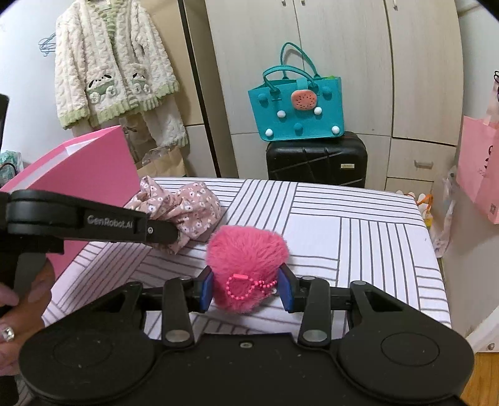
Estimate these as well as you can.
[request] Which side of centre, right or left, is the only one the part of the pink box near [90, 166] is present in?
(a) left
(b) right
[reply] a
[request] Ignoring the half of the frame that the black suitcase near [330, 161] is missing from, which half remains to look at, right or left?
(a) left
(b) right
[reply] b
